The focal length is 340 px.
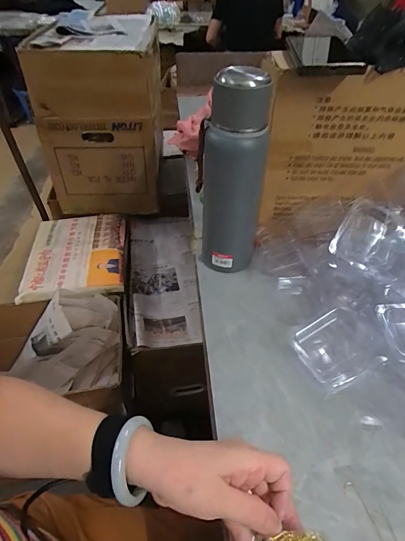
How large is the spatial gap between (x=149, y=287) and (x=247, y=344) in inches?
24.33

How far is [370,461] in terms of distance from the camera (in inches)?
13.74

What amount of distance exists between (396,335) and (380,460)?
0.137 metres

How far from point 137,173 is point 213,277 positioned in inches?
27.81

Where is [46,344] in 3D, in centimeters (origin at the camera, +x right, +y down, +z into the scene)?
(-41.7, 19.8, 91.7)

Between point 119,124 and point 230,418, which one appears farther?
point 119,124

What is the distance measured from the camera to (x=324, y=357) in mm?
430

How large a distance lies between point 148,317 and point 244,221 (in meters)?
0.502

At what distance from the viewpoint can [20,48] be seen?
853mm

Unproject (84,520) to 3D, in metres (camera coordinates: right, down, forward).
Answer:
(-0.148, 0.314, 0.430)

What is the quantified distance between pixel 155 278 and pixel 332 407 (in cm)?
74.3

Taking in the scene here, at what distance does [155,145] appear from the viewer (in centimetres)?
106.9

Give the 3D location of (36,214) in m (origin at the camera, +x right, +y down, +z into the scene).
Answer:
(-1.072, -0.359, 2.205)

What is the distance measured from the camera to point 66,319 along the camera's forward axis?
867 millimetres

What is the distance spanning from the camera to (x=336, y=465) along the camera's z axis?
345 mm

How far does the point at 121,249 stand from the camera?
1.046 metres

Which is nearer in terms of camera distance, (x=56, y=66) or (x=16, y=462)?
(x=16, y=462)

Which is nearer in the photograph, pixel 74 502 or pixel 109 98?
pixel 74 502

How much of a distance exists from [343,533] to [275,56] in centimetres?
58.7

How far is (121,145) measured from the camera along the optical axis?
103.8 centimetres

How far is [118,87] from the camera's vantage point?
927mm

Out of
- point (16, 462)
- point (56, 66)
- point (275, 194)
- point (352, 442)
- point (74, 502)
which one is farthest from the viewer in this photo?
point (56, 66)

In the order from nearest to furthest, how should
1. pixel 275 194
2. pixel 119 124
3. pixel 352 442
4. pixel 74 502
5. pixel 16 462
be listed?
pixel 16 462 < pixel 352 442 < pixel 74 502 < pixel 275 194 < pixel 119 124
